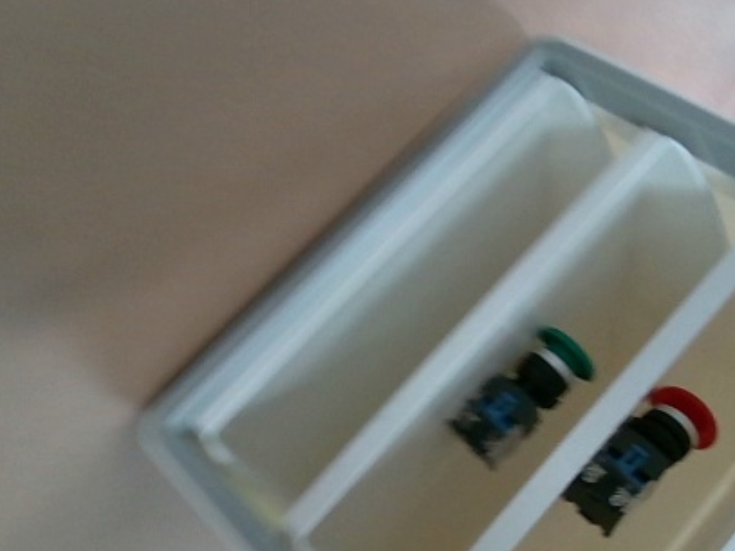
1. What depth would a depth sensor at the camera report for the spot at pixel (x=694, y=257)? Report lengths in cm.
The depth is 32.9 centimetres.
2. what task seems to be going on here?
push buttons seem to be getting sorted into the sections of a divided bin.
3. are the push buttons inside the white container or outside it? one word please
inside
4. How far into the scene is the red-capped button located at (x=640, y=459), counting from the camera? Report lengths in cm.
Around 29.5 centimetres.
5. how far between the spot at pixel (x=109, y=539) and the red-capped button located at (x=640, y=459)
Report lengths in cm.
Around 27.0 centimetres, point to point.
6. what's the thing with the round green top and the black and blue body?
a green push button switch
7. does the spot at pixel (x=109, y=539) sit closer to the lens than the spot at pixel (x=250, y=179) does
(Y/N)
N
